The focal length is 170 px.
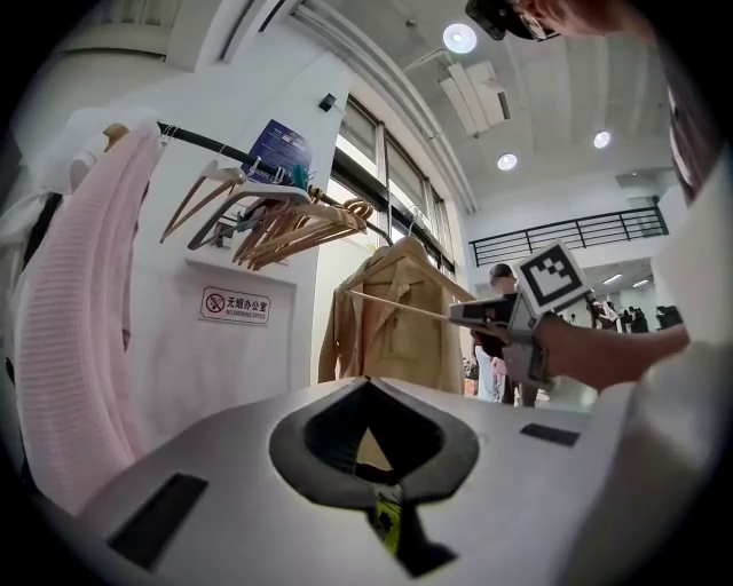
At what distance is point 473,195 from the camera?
358.5cm

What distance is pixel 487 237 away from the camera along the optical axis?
362.4 centimetres

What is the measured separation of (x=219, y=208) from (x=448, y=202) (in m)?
4.570

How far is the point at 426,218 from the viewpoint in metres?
3.139

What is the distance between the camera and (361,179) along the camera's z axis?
1.556 m

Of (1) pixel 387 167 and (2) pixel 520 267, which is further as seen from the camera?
(1) pixel 387 167

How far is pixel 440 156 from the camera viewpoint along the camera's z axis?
115.04 inches

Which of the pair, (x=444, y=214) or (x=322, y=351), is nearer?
(x=322, y=351)

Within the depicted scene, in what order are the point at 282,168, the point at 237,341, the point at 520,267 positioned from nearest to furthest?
the point at 520,267 < the point at 282,168 < the point at 237,341

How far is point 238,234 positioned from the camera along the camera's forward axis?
21.11 inches

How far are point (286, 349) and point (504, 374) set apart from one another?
1449 millimetres

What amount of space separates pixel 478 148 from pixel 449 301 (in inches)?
188.72

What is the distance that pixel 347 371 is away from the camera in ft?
2.041

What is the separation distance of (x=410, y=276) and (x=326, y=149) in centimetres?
104.3

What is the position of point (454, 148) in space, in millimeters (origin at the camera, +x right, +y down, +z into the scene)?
(2069, -3426, 3140)

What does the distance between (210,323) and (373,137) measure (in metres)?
3.489

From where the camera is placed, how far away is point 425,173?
3.254m

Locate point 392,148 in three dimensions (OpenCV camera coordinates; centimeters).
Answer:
(47.2, -267.8, 264.8)

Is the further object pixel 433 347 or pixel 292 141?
pixel 292 141

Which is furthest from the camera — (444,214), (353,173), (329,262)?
(444,214)

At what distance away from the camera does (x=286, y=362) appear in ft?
2.134

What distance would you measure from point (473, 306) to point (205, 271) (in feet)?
2.493

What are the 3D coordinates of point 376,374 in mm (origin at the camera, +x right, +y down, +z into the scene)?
(30, 260, 512)
